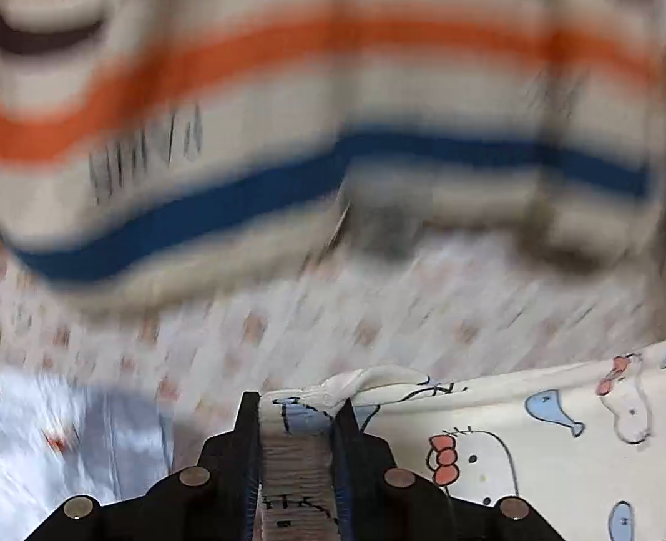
Query: Tell me the distance from the camera to the point at (555, 284). Give it in centimeters. A rough figure will do. Spell it out.
Result: Forty-six centimetres.
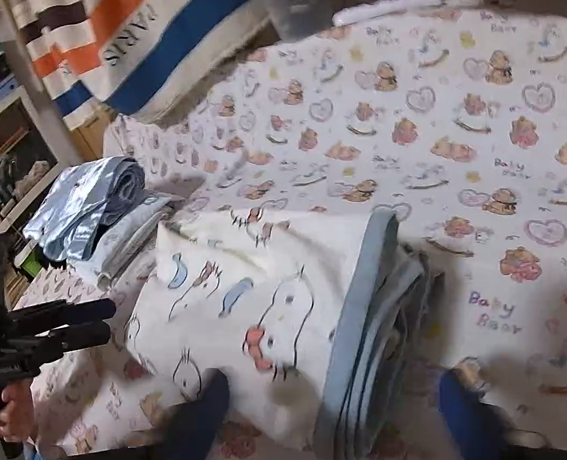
Query: Tell me the distance from the camera to the point at (509, 165). Give it in centimeters. A rough figure will do. Spell it out.
Result: Twenty-six centimetres.
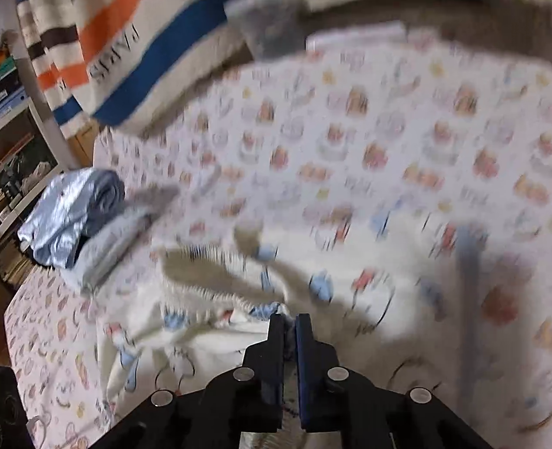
Query: Tell me the distance from the camera to the point at (405, 63). Give it in centimeters. A rough figure will do. Spell it out.
Result: Twenty-four centimetres.
